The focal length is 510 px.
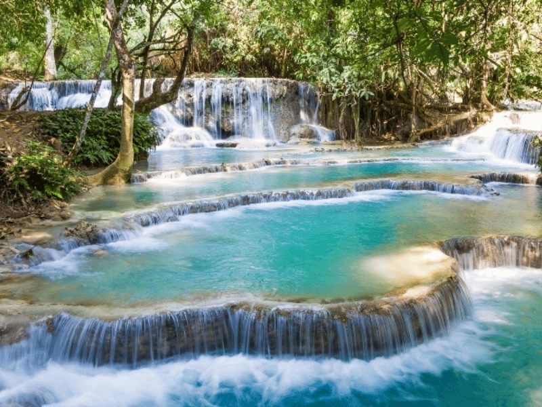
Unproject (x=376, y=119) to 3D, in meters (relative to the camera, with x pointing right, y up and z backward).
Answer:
(4.23, 3.36, -20.64)

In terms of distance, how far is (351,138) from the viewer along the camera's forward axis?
20.8 meters

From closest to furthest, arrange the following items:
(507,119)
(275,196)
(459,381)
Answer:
(459,381)
(275,196)
(507,119)

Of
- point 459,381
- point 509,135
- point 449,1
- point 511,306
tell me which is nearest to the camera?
point 449,1

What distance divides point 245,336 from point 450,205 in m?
5.72

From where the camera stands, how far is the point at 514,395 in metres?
4.32

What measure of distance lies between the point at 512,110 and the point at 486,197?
10928 mm

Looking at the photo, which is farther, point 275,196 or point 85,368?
point 275,196

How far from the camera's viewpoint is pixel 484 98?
18.5 meters

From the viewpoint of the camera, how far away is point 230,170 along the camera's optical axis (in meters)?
12.8

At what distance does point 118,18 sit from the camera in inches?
350

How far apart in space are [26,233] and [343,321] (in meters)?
4.50

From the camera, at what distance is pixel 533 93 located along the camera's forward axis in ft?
17.9

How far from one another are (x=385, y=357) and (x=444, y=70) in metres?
3.08

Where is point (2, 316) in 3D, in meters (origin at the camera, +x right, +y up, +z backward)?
(-2.39, -1.00, -4.58)

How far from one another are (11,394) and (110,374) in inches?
30.7

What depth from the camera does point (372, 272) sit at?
5.75m

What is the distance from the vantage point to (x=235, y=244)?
7102mm

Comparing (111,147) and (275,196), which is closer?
(275,196)

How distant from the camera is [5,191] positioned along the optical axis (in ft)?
25.4

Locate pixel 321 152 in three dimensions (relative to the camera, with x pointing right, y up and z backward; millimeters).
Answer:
(1639, 1661, -16703)

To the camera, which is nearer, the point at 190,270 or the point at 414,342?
the point at 414,342

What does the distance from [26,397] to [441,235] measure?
5.34 meters
